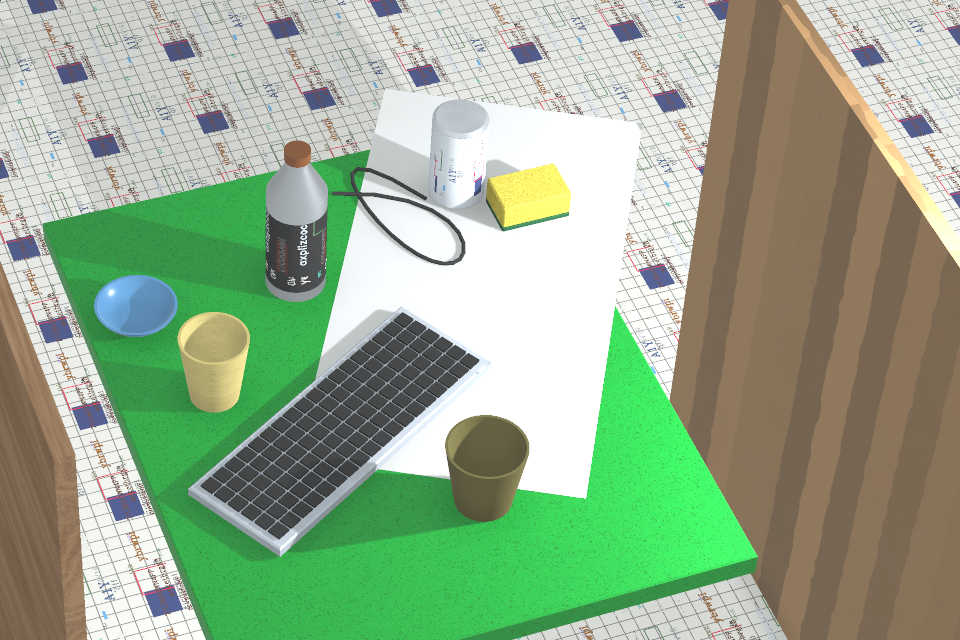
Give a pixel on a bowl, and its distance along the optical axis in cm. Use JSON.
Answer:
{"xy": [135, 305], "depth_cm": 344.3}

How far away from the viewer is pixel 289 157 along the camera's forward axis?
10.930ft

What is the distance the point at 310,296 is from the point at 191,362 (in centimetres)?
23.3

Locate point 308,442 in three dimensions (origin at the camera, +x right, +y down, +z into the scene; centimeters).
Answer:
(-18.6, 13.3, 329.8)

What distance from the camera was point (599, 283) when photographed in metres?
3.511

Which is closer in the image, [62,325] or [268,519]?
[268,519]

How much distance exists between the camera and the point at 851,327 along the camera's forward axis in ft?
11.783

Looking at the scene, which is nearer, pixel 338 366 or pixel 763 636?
pixel 338 366

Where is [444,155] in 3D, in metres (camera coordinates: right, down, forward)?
(-0.041, -0.190, 3.521)

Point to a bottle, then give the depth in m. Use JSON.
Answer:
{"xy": [296, 227], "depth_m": 3.379}

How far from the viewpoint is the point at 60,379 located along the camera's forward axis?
427.1cm

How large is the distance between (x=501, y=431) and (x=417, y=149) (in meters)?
0.521

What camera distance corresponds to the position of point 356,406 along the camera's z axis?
10.951 ft

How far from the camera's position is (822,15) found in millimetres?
4898

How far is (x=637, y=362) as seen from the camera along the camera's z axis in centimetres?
343.0

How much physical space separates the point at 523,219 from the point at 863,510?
55.4 cm

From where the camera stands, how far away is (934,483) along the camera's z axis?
11.394 feet

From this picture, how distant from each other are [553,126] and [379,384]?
490 millimetres

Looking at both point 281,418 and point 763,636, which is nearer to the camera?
point 281,418
